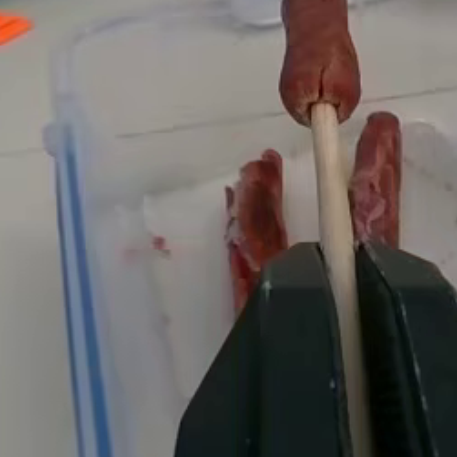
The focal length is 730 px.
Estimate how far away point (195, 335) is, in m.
0.20
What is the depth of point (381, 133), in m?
0.22
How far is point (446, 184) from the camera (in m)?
0.23
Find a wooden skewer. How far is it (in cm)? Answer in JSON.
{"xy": [335, 210], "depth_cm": 10.1}
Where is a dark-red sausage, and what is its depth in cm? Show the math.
Pixel: (315, 48)
Edges: (284, 50), (355, 50)
Apparent size = 355 - 284 = 71 px
Real size ≈ 1.3 cm
Distance from the camera = focal length × real size / apparent size = 730 × 1.3 / 71 = 13.4 cm
